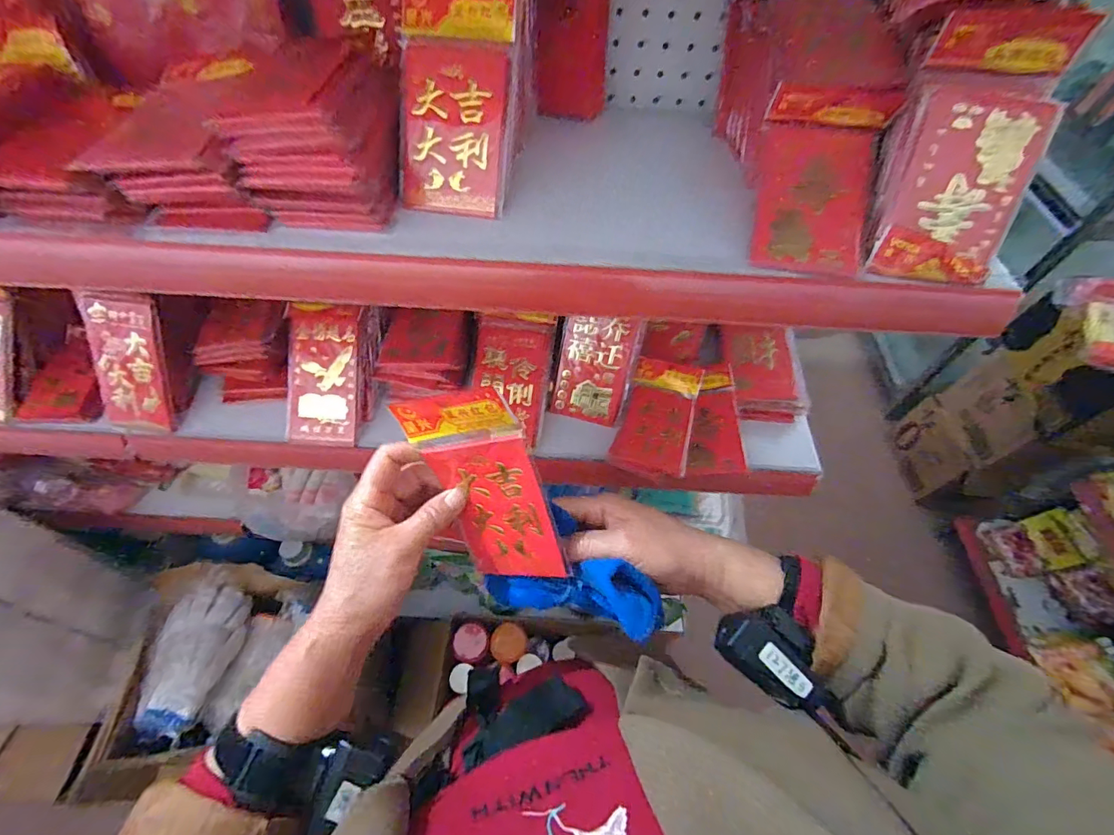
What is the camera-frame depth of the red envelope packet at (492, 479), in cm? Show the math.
Opposite edges: (447, 392), (550, 578)
Actual size across the view ≈ 14.9 cm
Apparent size = sqrt((550 - 447)^2 + (578 - 392)^2) = 213 px
Focal length ≈ 480 px
Depth = focal length * actual size / apparent size = 480 * 14.9 / 213 = 33.6 cm
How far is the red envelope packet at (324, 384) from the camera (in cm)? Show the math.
Opposite edges: (325, 304), (324, 445)
Actual size across the view ≈ 17.8 cm
Apparent size = sqrt((325 - 324)^2 + (445 - 304)^2) = 141 px
Depth = focal length * actual size / apparent size = 480 * 17.8 / 141 = 60.6 cm
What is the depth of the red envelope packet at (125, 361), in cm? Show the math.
Opposite edges: (113, 293), (147, 430)
Actual size across the view ≈ 16.9 cm
Apparent size = sqrt((147 - 113)^2 + (430 - 293)^2) = 141 px
Depth = focal length * actual size / apparent size = 480 * 16.9 / 141 = 57.5 cm
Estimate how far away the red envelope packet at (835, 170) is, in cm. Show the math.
Opposite edges: (837, 90), (789, 270)
Actual size across the view ≈ 14.1 cm
Apparent size = sqrt((837 - 789)^2 + (270 - 90)^2) = 186 px
Depth = focal length * actual size / apparent size = 480 * 14.1 / 186 = 36.4 cm
